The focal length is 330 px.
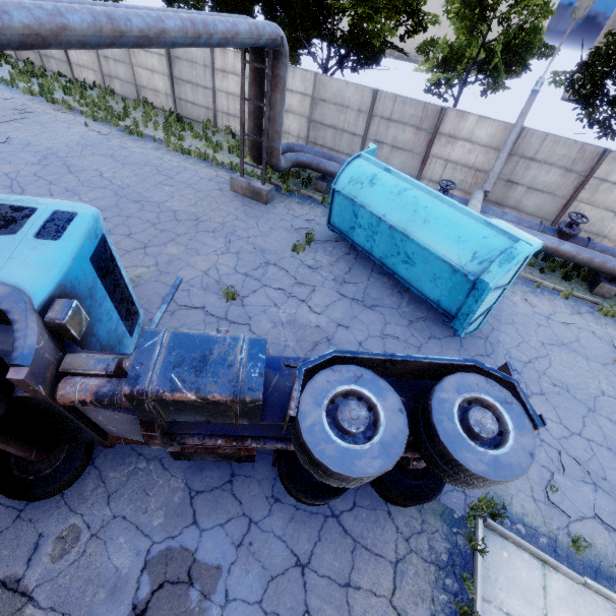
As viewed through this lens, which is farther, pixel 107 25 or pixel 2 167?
pixel 2 167

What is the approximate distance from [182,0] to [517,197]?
25818mm

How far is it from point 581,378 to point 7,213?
1272cm

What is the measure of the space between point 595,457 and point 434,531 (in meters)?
4.20

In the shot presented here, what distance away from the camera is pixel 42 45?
16.4 feet

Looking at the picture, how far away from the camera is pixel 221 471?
5.54 m

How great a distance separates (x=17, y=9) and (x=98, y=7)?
1.41 metres

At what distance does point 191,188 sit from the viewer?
12782 millimetres

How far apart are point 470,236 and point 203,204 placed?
905 cm

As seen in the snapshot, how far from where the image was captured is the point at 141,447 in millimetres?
5610

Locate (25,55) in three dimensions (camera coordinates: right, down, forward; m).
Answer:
(-19.34, -17.30, 22.08)

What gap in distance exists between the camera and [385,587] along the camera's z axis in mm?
4760

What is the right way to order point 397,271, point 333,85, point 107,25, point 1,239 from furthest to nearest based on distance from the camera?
point 333,85 → point 397,271 → point 107,25 → point 1,239

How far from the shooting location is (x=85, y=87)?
19.8 meters

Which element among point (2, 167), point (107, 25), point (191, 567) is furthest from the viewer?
point (2, 167)

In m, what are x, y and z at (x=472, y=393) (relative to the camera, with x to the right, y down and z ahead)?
(2.02, 1.06, 4.04)

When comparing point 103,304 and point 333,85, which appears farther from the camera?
point 333,85

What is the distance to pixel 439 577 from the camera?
16.2 feet

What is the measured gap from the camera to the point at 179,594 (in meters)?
4.36

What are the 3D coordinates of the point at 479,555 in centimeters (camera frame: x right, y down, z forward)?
(267, 387, 511)

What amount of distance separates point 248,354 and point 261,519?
321cm

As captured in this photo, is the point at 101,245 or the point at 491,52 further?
the point at 491,52

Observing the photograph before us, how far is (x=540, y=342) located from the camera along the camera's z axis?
9.27 metres
